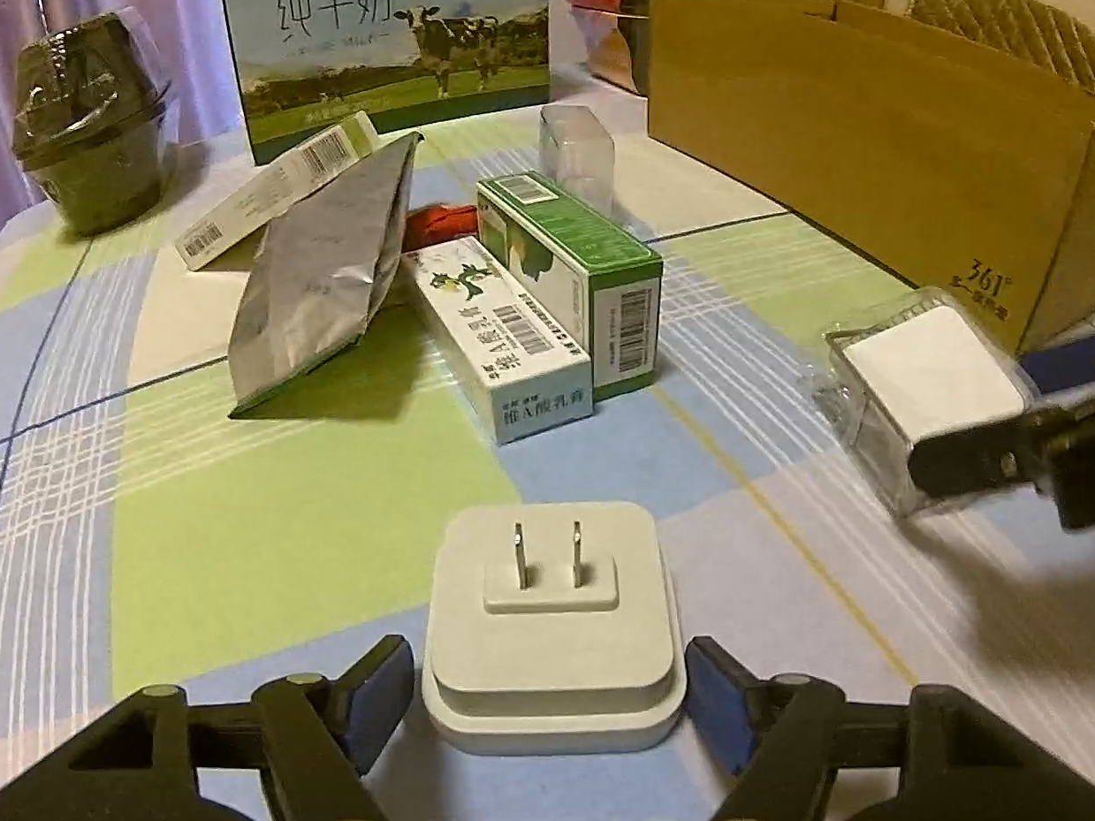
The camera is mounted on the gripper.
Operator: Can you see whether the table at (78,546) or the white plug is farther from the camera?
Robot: The table
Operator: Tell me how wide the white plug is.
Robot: ~2.2 inches
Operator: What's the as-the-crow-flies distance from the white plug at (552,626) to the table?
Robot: ~7.4 inches
